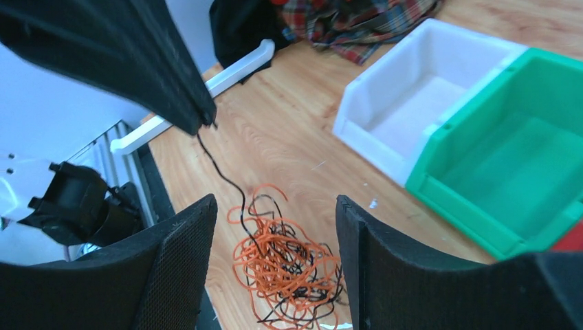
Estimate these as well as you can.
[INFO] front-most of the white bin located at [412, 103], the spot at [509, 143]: The spot at [509, 143]
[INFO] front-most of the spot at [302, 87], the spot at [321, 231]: The spot at [321, 231]
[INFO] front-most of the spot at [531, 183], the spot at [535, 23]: The spot at [531, 183]
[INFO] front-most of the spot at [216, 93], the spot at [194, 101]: The spot at [194, 101]
